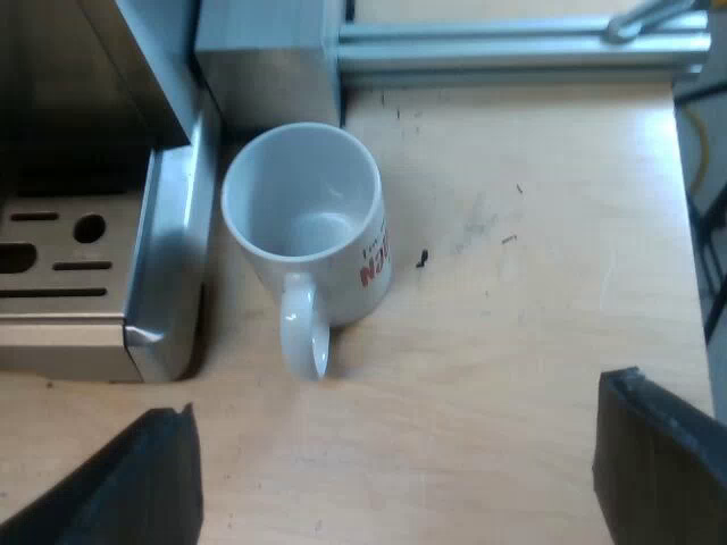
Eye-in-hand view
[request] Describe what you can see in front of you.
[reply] A white mug stands upright on a light wooden surface, next to a metal machine with a slotted tray on the left. A metal bar runs along the back, and a few small dark bits are scattered on the wood. Two dark gripper fingers show at the lower left and right edges.
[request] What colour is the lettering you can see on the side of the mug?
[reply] The most visible lettering is red.
[request] Measure how far the mug @ (307, 216) and the point at (492, 191) are from each other. I need it in inches. Answer in JSON.
[reply] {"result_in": 4.8}
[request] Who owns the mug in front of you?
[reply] I can't tell from the photo.
